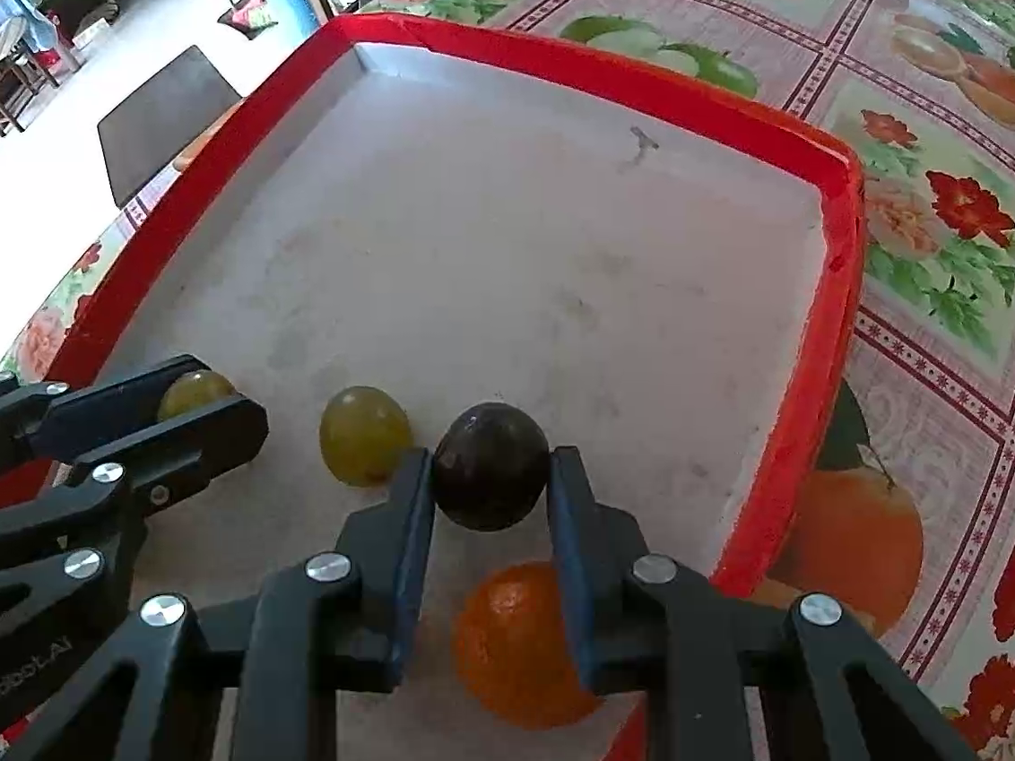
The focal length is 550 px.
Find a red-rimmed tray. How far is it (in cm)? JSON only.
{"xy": [844, 276], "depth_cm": 11.5}
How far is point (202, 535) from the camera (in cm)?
13.9
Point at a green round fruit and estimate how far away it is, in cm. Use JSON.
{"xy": [194, 394], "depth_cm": 13.3}
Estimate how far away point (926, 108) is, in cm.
16.2
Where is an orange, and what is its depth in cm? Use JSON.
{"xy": [516, 644], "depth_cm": 9.1}
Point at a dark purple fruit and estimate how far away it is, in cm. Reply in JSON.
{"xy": [491, 466], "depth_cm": 11.1}
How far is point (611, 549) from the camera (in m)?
0.084
